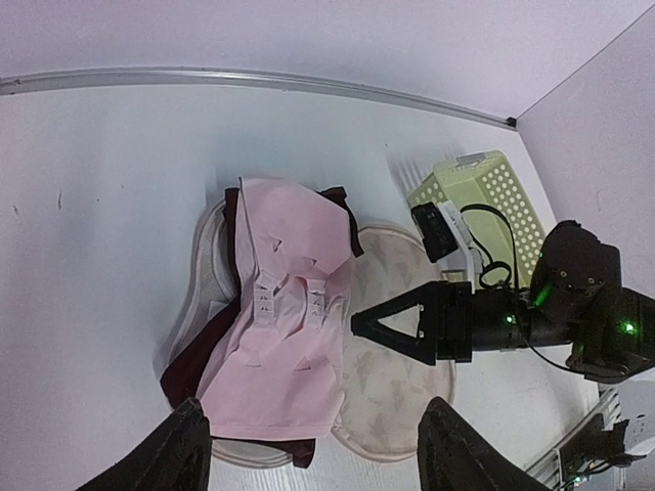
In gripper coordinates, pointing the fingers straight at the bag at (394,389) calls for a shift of 3.8 inches right and 10.1 inches down.
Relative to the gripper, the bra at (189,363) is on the left.
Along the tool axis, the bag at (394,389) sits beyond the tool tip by 8.9 inches.
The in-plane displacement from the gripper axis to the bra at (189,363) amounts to 4.7 inches left and 5.6 inches down.
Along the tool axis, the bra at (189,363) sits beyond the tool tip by 6.2 inches.
